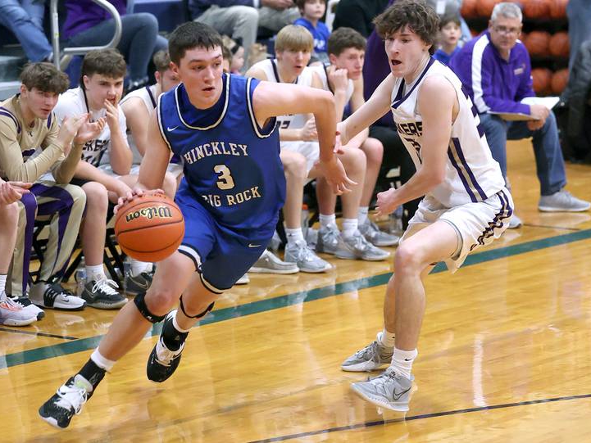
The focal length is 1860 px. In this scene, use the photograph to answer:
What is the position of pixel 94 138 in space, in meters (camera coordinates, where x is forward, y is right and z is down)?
(11.20, -1.21, -0.50)

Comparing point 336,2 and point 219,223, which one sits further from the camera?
point 336,2

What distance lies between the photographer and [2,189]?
945 cm

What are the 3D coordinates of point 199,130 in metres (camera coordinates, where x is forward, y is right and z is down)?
(7.58, -0.39, -0.37)

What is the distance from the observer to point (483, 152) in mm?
8045

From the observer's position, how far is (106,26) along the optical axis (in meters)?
14.1

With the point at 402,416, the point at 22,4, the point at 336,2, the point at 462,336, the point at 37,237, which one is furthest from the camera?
the point at 336,2

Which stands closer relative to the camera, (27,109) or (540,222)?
(27,109)

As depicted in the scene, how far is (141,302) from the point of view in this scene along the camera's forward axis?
728 centimetres

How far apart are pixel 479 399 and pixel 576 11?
12.9 meters

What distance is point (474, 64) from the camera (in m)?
14.7

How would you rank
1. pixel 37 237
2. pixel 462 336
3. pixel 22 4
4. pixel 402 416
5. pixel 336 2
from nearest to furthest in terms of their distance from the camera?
pixel 402 416 < pixel 462 336 < pixel 37 237 < pixel 22 4 < pixel 336 2

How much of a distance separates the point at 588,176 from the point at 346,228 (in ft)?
18.4

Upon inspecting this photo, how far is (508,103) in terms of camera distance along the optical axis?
14.7 m

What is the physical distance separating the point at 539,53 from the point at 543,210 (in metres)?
6.96

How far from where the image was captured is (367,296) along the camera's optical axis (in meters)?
11.1

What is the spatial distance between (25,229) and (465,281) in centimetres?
281

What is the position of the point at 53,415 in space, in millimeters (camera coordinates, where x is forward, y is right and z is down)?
(7023, -912, 733)

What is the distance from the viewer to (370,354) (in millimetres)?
8580

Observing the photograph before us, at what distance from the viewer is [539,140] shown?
15.6 m

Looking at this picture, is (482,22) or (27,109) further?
(482,22)

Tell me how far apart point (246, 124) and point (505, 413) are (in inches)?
61.7

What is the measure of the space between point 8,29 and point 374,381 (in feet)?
24.1
